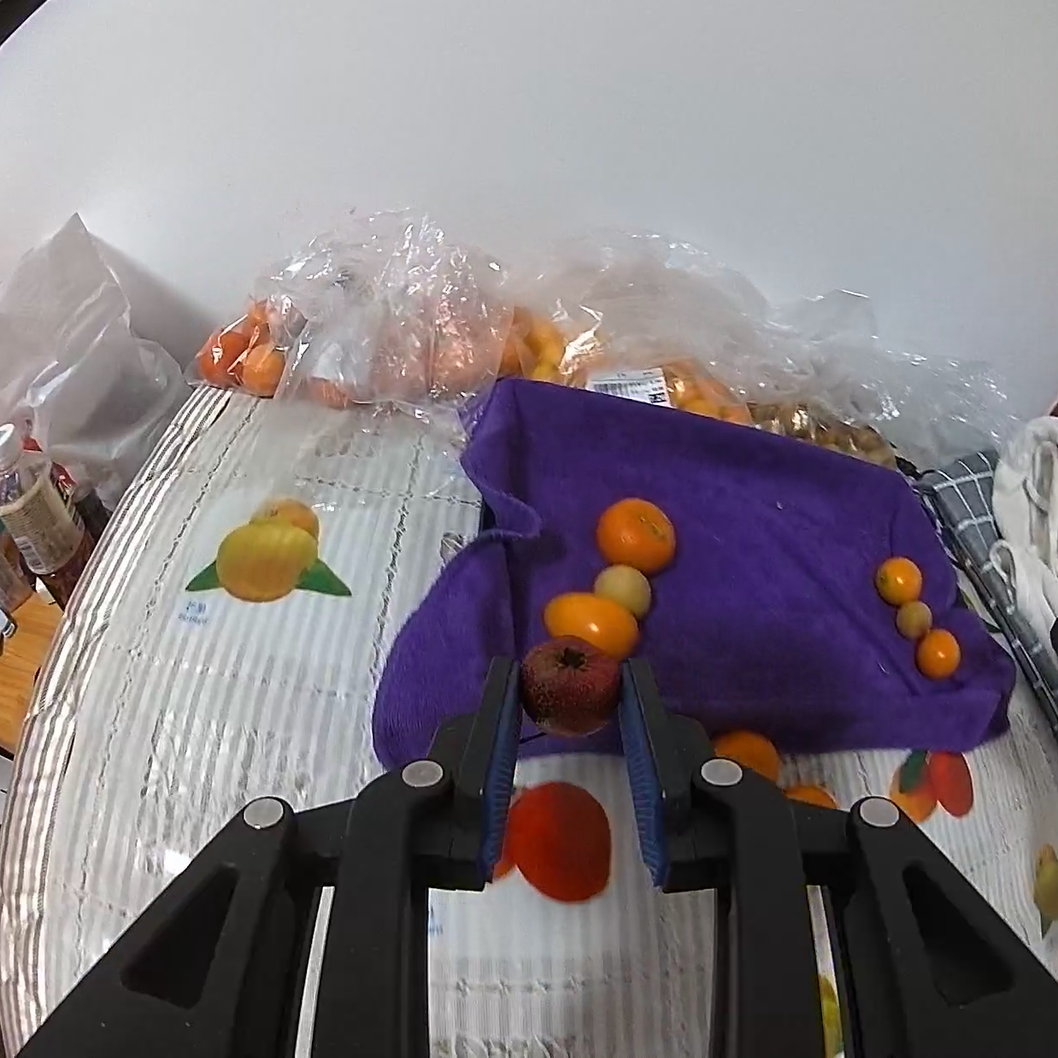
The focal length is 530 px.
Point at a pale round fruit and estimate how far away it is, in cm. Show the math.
Pixel: (622, 590)
Endpoints: (600, 572), (650, 601)
Size in the image = sqrt((650 - 600)^2 + (601 - 572)^2) = 58 px
True size: about 2.7 cm
Depth = focal length * true size / size in the image = 530 * 2.7 / 58 = 24.7 cm
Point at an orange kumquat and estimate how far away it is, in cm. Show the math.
Pixel: (590, 623)
Endpoints: (546, 606), (638, 638)
Size in the image = sqrt((638 - 546)^2 + (638 - 606)^2) = 97 px
True size: about 4.3 cm
Depth = focal length * true size / size in the image = 530 * 4.3 / 97 = 23.5 cm
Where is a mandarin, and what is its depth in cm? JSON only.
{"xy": [635, 533], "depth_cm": 26.0}
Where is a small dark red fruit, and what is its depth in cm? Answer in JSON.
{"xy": [571, 687], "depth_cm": 11.8}
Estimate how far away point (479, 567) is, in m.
0.218
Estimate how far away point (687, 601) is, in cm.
27.5
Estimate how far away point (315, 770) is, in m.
0.179
